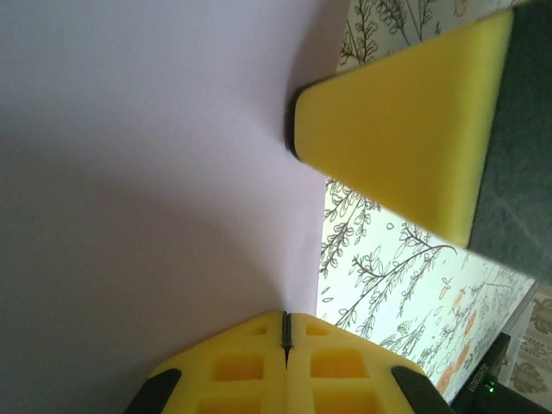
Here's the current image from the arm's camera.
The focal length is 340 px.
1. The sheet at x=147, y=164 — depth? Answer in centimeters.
approximately 5.7 centimeters
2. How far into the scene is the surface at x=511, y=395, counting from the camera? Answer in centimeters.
approximately 33.8 centimeters
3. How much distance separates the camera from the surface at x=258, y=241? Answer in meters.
approximately 0.080 meters
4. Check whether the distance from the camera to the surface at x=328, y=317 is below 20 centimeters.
yes
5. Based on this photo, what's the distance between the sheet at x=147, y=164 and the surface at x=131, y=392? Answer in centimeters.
approximately 4.7 centimeters
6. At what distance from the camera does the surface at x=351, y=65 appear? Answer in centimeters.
approximately 8.5 centimeters
